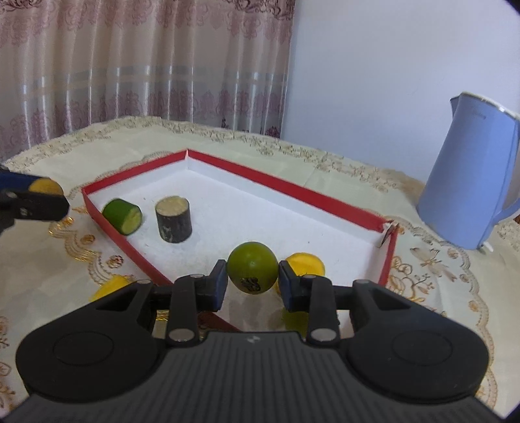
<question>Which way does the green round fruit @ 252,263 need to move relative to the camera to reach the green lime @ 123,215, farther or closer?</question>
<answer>farther</answer>
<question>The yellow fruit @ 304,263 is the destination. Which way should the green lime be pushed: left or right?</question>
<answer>right</answer>
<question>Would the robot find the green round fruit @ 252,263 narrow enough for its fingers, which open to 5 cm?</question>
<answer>yes</answer>
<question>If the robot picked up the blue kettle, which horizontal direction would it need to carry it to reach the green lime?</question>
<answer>left</answer>
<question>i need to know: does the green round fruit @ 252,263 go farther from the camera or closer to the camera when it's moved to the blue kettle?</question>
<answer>farther</answer>
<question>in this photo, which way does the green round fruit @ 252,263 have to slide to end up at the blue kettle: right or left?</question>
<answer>right</answer>
